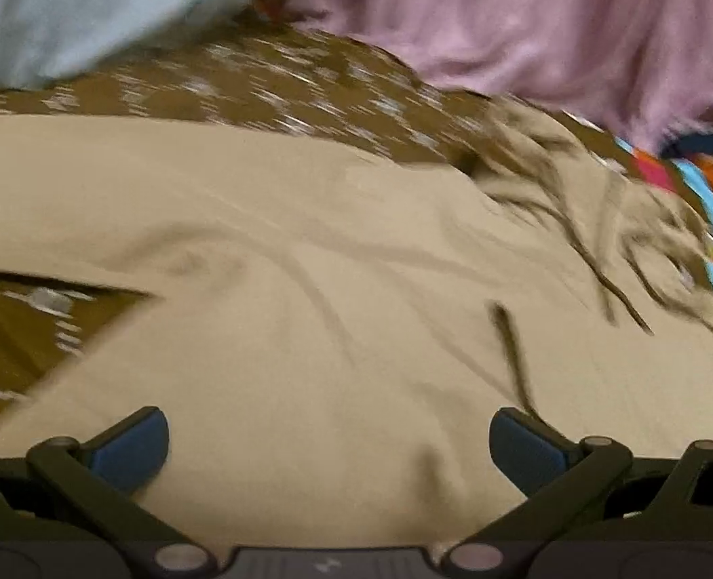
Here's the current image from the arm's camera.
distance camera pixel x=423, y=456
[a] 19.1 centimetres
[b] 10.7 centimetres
[a] 19.1 centimetres
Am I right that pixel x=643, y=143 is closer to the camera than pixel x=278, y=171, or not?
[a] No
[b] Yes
[a] No
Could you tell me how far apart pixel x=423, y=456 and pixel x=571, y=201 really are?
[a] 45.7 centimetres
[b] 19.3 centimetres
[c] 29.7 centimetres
[c] 29.7 centimetres
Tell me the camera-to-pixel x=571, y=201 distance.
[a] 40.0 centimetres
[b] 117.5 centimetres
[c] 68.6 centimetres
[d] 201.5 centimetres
[a] 40.0 centimetres
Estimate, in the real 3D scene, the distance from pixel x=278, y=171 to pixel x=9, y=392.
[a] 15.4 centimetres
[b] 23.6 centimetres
[b] 23.6 centimetres
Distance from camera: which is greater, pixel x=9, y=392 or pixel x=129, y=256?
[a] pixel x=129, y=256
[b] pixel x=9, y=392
[a] pixel x=129, y=256
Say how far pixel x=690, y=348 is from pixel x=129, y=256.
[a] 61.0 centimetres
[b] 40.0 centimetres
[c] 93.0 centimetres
[b] 40.0 centimetres
